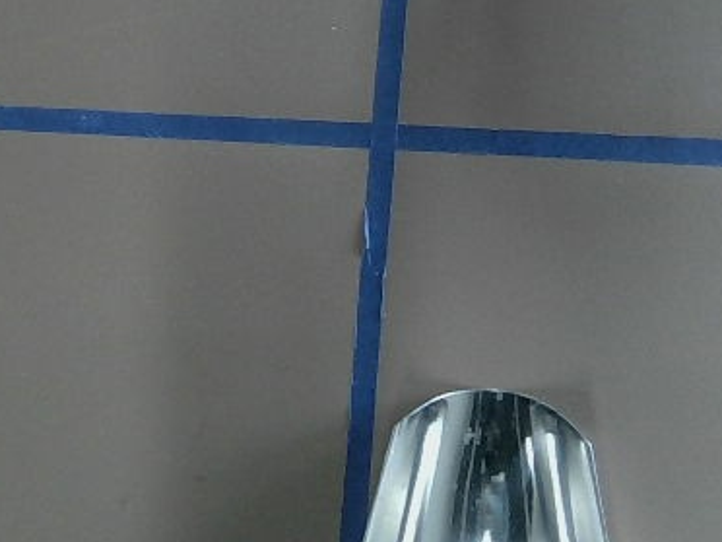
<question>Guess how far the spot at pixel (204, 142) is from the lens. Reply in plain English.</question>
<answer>I'd estimate 35.8 centimeters.</answer>
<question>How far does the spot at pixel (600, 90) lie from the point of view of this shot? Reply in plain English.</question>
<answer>Roughly 33.5 centimeters.</answer>
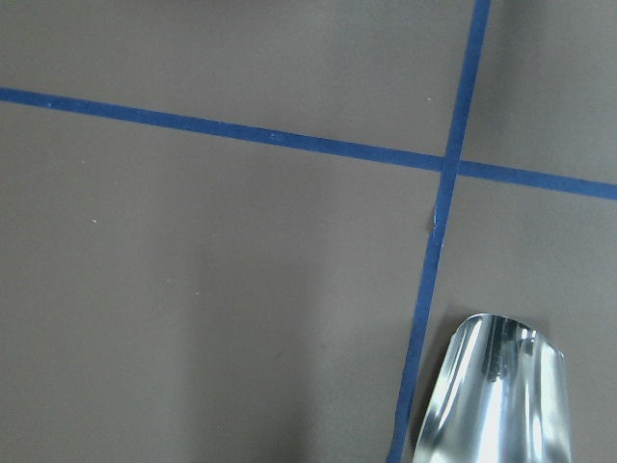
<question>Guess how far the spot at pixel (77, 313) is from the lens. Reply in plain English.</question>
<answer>I'd estimate 32.7 centimeters.</answer>
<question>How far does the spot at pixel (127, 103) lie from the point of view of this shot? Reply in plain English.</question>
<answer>Roughly 31.6 centimeters.</answer>
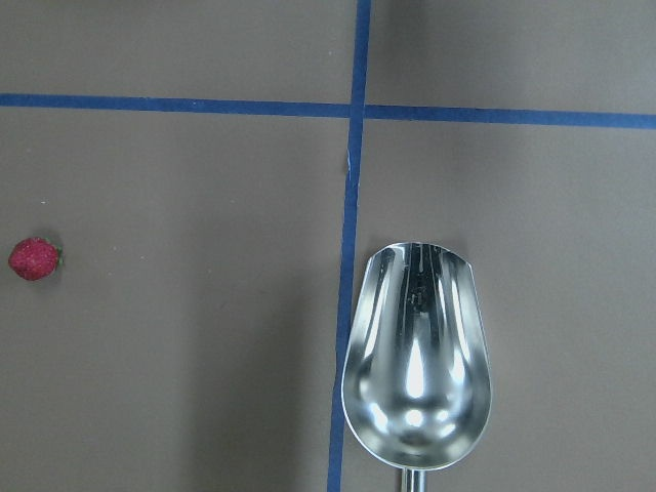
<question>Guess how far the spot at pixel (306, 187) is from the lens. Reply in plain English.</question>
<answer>I'd estimate 35.2 centimeters.</answer>
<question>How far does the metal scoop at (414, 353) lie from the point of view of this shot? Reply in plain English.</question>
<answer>Roughly 32.3 centimeters.</answer>
